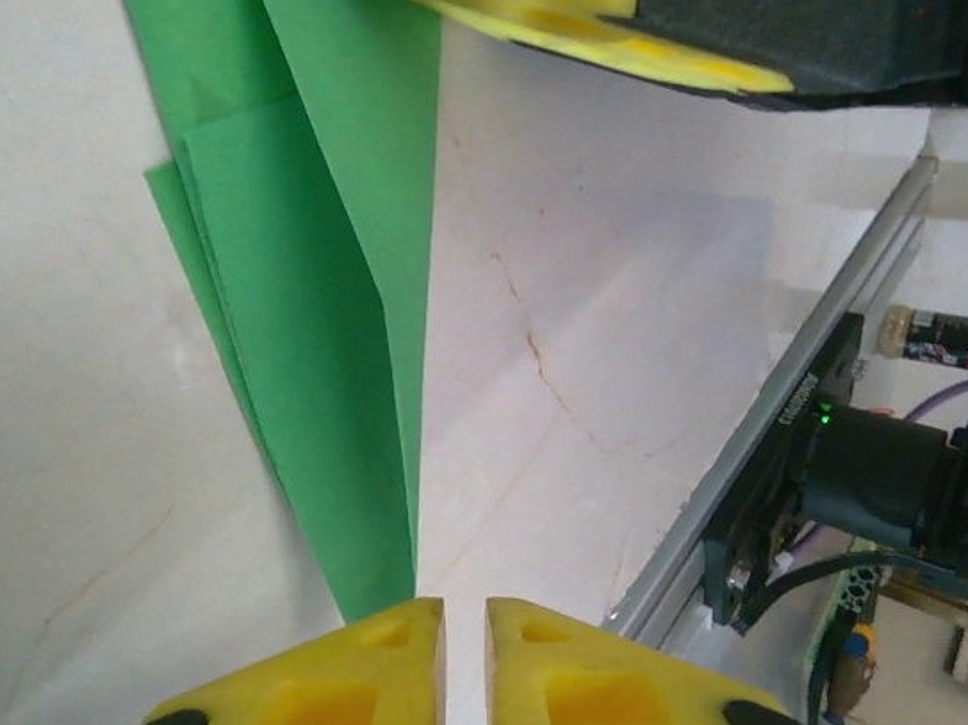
Ignoring sideways offset, the green sheet near (296, 93) is ahead of the fingertips along the approach axis by 3.1 cm.
The side offset from the fingertips to the green sheet near (296, 93) works out to 2.3 cm to the left.
To bring the jaws onto the green sheet near (296, 93) vertically in the wrist view, the gripper should travel 6.5 cm up.
